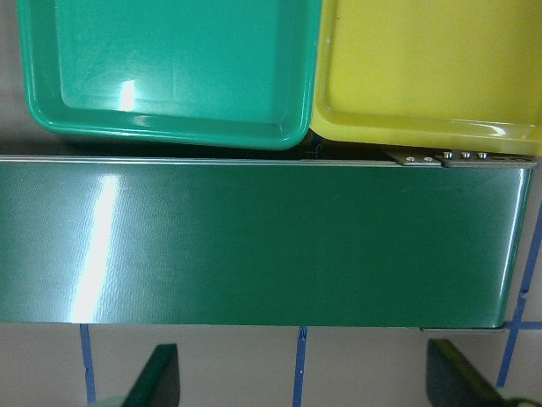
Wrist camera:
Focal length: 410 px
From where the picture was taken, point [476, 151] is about 36.3 cm away.
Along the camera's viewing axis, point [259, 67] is 36.7 cm out.
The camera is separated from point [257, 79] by 37.0 cm.
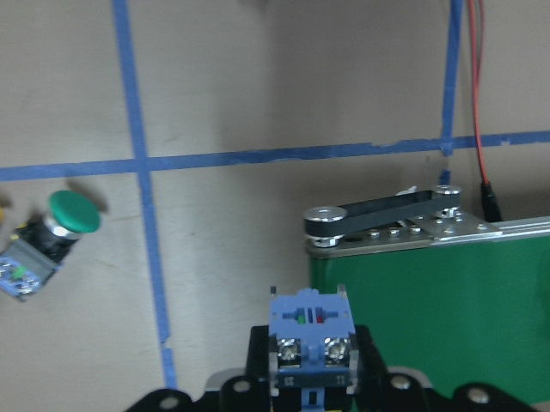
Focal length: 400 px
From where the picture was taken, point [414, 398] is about 10.5 cm away.
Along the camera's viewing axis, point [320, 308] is 14.7 cm out.
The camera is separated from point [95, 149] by 28.7 cm.
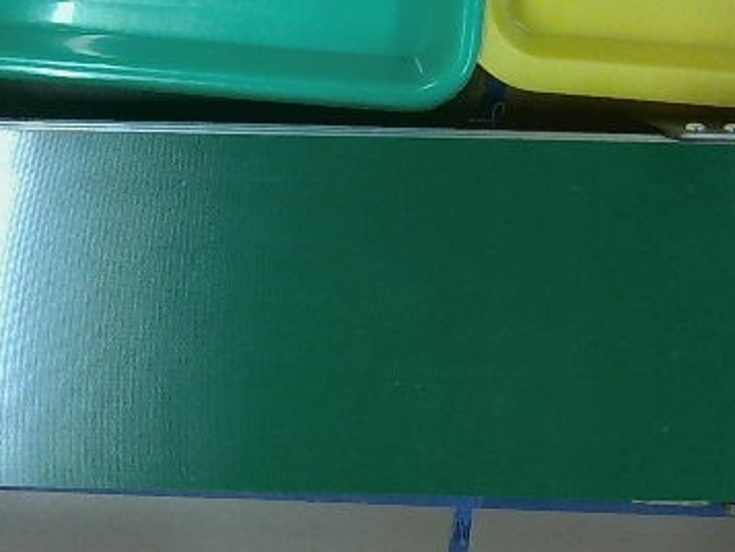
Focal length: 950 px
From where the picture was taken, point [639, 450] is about 39.4 cm away.
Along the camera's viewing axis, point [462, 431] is 39.4 cm out.
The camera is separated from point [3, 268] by 37.8 cm.
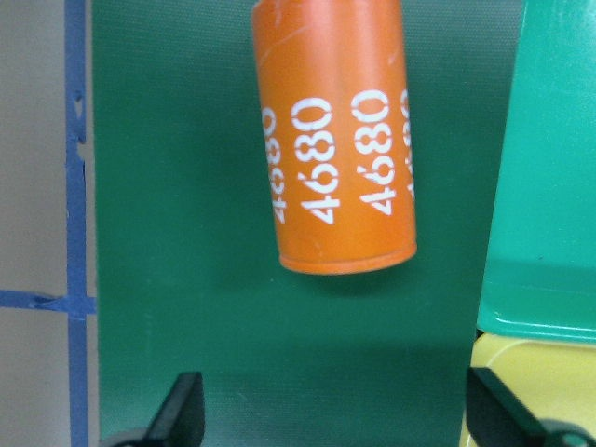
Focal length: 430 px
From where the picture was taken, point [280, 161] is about 13.3 cm away.
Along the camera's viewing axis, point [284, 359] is 17.3 cm out.
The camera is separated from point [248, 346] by 17.1 cm.
